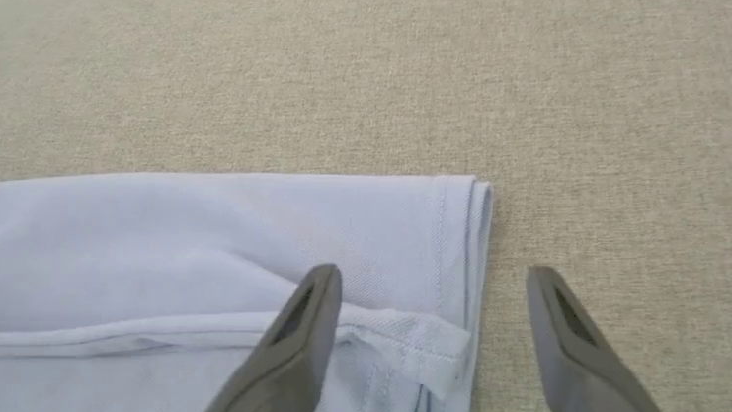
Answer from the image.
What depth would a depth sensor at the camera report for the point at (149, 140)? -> 29.0cm
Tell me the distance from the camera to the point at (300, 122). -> 26.0cm
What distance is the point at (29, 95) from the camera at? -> 35.9cm
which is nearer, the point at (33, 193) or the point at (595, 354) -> the point at (595, 354)
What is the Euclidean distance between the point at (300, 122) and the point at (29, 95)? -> 21.9cm
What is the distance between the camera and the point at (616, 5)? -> 24.4cm
